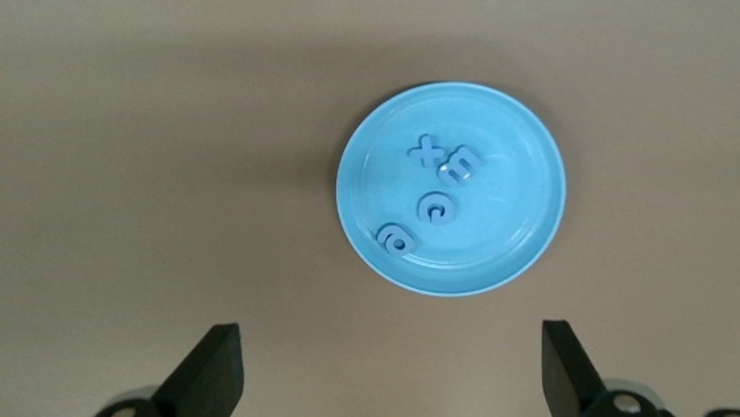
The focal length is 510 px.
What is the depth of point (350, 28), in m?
0.427
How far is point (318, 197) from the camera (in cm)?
46.9
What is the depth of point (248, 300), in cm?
49.8
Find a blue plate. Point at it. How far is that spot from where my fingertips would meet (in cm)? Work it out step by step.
Where the fingertips would meet: at (391, 330), depth ≈ 16.4 cm
Blue plate: at (453, 174), depth ≈ 45.7 cm
Forward = object depth − fingertip depth = 45.7 − 16.4 = 29.3 cm
Right of the fingertips ≈ 3.6 cm
Down from the fingertips ≈ -3.3 cm
Straight-line distance = √(forward² + right² + down²) = √(29.3² + 3.6² + (-3.3)²) = 29.7 cm
